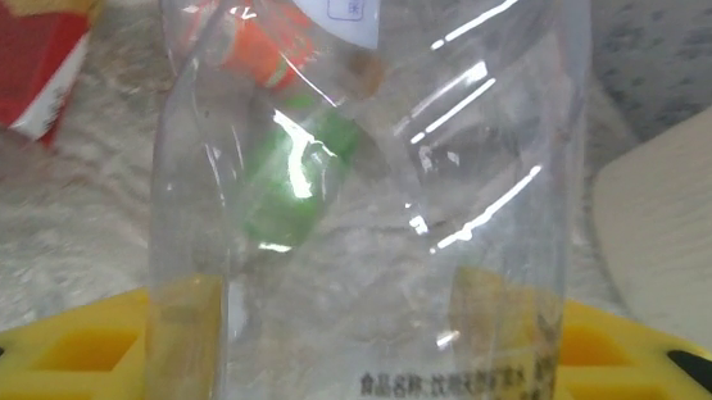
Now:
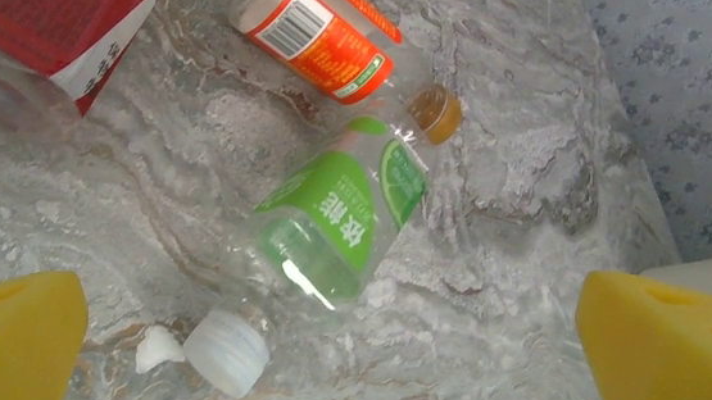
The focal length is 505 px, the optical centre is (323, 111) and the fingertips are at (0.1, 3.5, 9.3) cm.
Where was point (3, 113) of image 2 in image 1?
out of view
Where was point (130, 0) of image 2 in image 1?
[62, 51]
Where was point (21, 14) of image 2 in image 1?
out of view
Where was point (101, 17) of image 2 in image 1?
[41, 70]
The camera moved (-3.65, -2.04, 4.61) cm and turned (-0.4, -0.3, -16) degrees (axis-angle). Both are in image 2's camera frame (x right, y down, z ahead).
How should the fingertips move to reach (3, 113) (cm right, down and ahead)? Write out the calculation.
In image 1: out of view, so can't triangulate
Depth by eye: about 20.4 cm
Right of the camera: about -13.1 cm
Down from the camera: about 0.1 cm
Offset = (right, down, depth) - fingertips = (-13.1, 0.1, 20.4) - (0.1, 3.5, 9.3) = (-13.2, -3.4, 11.1) cm
Between the fingers? no
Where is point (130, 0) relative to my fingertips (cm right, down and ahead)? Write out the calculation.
In image 1: (62, 51)
Lens distortion: small
Without the rotation = (62, 51) rotated by (0.4, 0.3, 16) degrees = (92, -22)
Parallax in x = 92 - 130 = -38 px
Pixels from centre = 92 - 323 = -231 px
Depth = (focal length * move right - pixels from centre * move ahead) / parallax = (505 * (-3.65) - (-231) * 4.61) / (-38) = (-1843.25 - (-1064.91)) / (-38) = -778.34 / (-38) = 20.5 cm
Right of the camera = (x - centre x) * depth / focal length = (130 - 323) * 20.5 / 505 = -7.8 cm
Down from the camera = (y - centre y) * depth / focal length = (0 - 111) * 20.5 / 505 = -4.5 cm
Offset = (right, down, depth) - fingertips = (-7.8, -4.5, 20.5) - (0.1, 3.5, 9.3) = (-7.9, -8.0, 11.2) cm
Between the fingers? no
